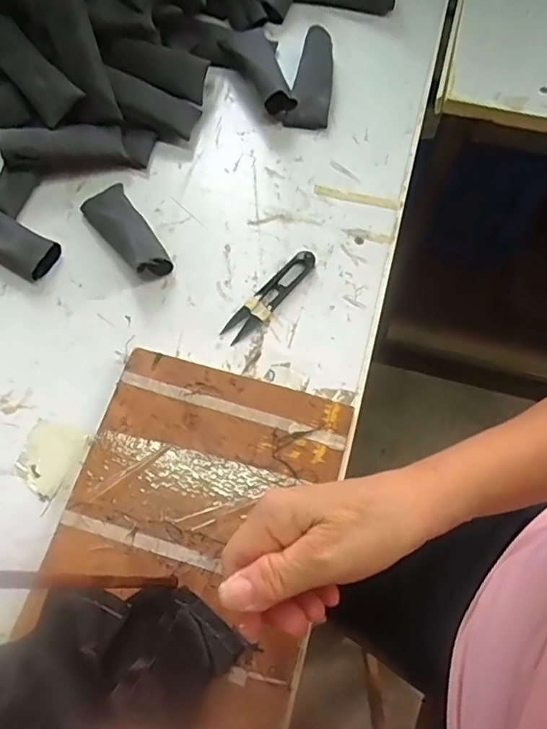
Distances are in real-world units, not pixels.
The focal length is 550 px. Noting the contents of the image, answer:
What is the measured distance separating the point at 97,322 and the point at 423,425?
0.85 metres

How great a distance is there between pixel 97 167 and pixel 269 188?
6.35 inches

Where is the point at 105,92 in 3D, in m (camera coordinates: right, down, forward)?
(-0.149, -0.242, 0.488)

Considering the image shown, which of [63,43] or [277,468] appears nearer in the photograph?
[277,468]

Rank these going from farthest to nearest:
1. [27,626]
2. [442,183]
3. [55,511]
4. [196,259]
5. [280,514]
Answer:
[442,183]
[196,259]
[55,511]
[27,626]
[280,514]

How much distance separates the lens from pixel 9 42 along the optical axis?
492 millimetres

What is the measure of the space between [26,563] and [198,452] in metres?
0.14

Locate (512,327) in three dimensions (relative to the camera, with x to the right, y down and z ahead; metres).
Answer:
(0.432, -0.067, 0.993)

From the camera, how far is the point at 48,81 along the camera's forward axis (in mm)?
472

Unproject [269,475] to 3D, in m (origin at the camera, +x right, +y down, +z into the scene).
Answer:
(-0.003, 0.078, 0.387)

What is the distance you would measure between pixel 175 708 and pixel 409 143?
49.1 cm

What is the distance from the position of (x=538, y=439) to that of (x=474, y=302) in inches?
28.23

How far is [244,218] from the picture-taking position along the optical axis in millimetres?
489

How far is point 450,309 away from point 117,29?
71.5 centimetres

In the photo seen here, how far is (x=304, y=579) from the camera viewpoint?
0.841 feet

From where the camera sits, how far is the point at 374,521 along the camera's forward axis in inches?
10.24

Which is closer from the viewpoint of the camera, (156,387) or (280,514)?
(280,514)

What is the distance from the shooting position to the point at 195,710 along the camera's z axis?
332mm

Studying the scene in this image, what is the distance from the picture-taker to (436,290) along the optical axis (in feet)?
3.17

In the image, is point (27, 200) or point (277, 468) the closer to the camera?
point (277, 468)

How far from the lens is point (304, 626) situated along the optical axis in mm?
285

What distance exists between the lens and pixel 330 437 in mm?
402

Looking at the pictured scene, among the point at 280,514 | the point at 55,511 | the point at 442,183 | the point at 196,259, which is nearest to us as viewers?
the point at 280,514
